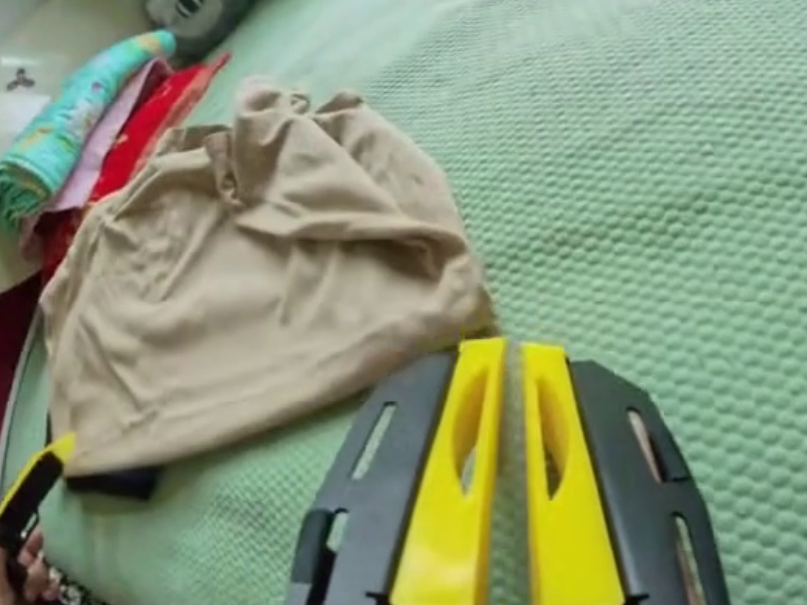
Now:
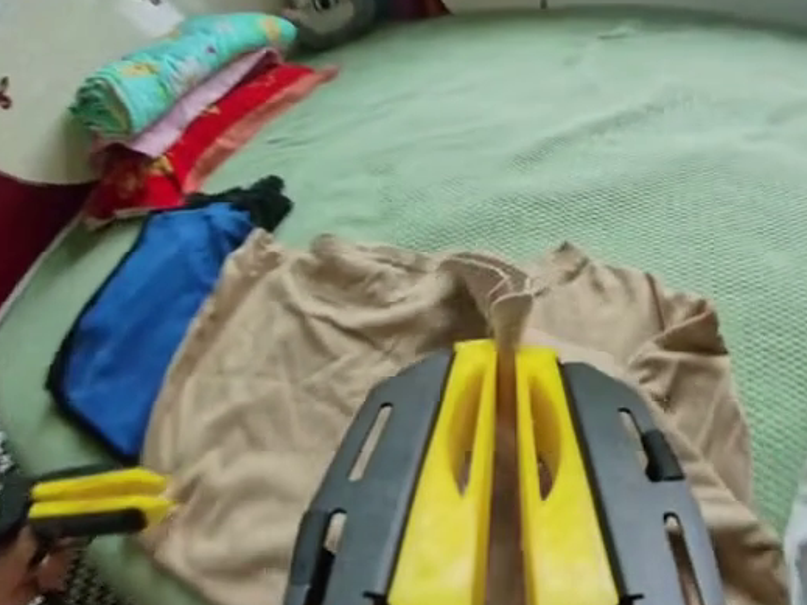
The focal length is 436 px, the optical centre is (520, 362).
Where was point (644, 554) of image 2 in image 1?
moved
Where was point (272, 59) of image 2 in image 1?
[161, 70]
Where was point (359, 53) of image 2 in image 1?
[244, 32]
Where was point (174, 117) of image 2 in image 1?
[87, 162]
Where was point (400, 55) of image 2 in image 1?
[284, 9]
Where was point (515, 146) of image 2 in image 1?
out of view
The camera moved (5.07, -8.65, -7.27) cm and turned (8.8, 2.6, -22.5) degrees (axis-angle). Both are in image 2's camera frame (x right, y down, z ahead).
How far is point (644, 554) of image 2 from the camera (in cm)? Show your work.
Match in image 1: it moved, so can't triangulate
Depth ≈ 6.7 cm
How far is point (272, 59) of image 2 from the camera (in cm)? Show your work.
Match in image 1: (161, 70)
Lens distortion: too large to triangulate
Depth ≈ 79.1 cm
